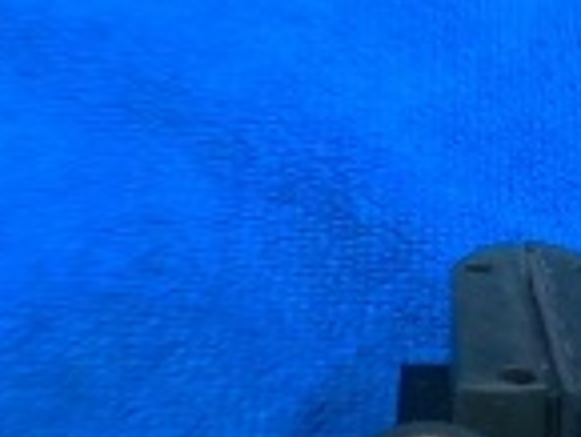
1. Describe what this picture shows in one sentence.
A close, slightly blurry view of bright blue fabric, with part of a dark grey gripper at the lower right.
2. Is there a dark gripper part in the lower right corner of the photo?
Yes, a dark gripper part is visible in the lower right corner.
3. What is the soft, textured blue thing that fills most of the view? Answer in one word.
Cloth
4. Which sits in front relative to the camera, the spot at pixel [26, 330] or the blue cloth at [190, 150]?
spot at pixel [26, 330]
